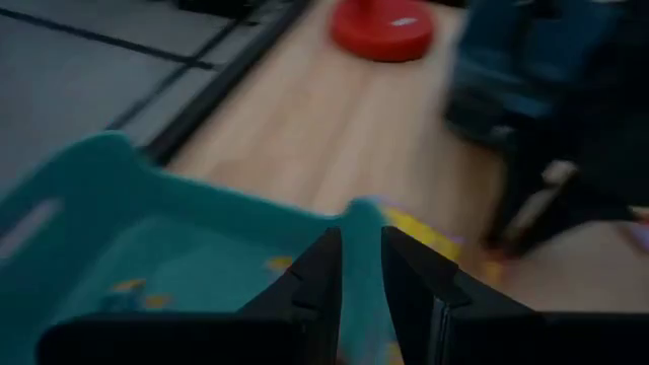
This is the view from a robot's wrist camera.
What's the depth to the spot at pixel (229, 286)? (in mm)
I'd estimate 220 mm.
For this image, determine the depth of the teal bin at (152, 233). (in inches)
9.5 in or so.
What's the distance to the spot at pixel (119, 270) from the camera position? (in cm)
Looks like 22.2 cm.
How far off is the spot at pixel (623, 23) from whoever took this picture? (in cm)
Roughly 17.2 cm.
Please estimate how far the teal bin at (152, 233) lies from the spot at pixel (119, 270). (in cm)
They're about 3.2 cm apart.
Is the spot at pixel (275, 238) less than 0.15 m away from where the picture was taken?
Nope.
